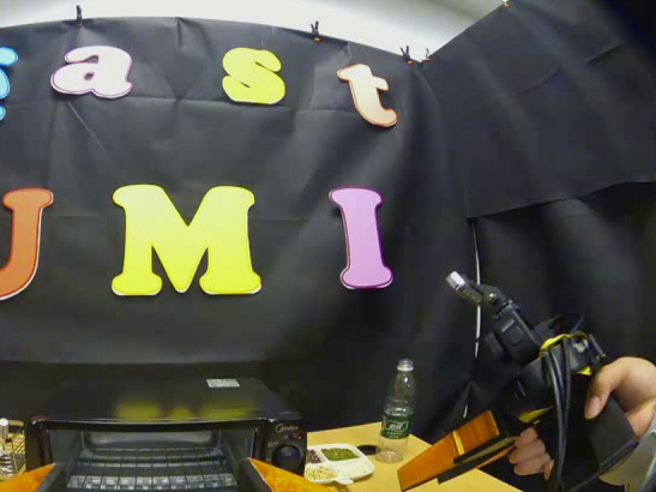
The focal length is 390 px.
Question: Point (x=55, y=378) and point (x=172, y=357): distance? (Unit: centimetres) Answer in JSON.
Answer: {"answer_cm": 27.8}

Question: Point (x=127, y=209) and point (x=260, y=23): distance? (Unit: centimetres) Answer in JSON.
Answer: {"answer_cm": 95.4}

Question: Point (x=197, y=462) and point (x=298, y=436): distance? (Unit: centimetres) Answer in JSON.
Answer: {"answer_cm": 23.1}

